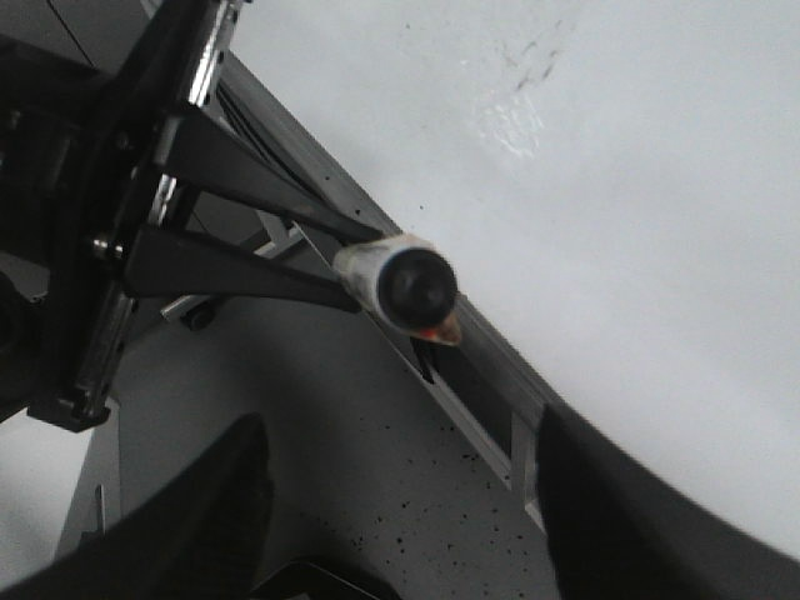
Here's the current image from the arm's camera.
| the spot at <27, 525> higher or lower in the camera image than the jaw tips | lower |
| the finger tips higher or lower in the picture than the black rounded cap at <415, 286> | lower |
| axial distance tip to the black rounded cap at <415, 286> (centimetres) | 1.8 |
